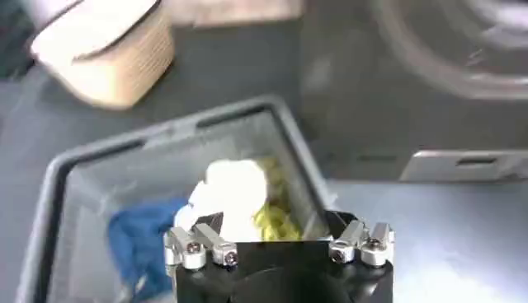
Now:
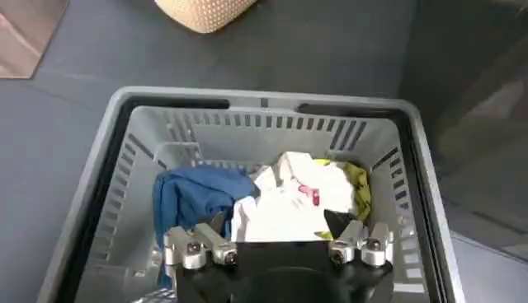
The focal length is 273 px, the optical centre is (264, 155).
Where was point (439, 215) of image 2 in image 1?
[304, 158]
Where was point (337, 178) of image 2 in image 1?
[248, 169]
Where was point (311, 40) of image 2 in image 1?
[217, 84]
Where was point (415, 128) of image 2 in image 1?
[281, 113]
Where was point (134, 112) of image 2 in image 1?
[71, 174]
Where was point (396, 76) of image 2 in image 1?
[289, 87]
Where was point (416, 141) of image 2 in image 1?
[281, 118]
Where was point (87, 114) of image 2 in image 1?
[36, 204]
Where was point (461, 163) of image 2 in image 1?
[321, 123]
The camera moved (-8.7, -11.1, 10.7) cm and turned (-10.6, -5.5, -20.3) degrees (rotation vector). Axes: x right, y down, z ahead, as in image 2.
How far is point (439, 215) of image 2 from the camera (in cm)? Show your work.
In image 1: (304, 158)
Lens distortion: small
Without the rotation = (304, 158) rotated by (10.6, 5.5, 20.3) degrees = (337, 127)
Disparity in x = 337 - 439 = -102 px
Pixels from centre = 337 - 264 = 73 px
Depth = (focal length · move right - pixels from centre · move ahead) / disparity = (273 · (-8.7) - 73 · 10.7) / (-102) = (-2375.1 - 781.1) / (-102) = -3156.2 / (-102) = 30.9 cm
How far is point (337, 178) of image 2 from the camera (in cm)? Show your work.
In image 1: (248, 169)
Lens distortion: small
Without the rotation = (248, 169) rotated by (10.6, 5.5, 20.3) degrees = (279, 117)
Disparity in y = 117 - 178 = -61 px
Pixels from centre = 117 - 155 = -38 px
Depth = (focal length · move down - pixels from centre · move ahead) / disparity = (273 · (-11.1) - (-38) · 10.7) / (-61) = (-3030.3 - (-406.6)) / (-61) = -2623.7 / (-61) = 43.0 cm
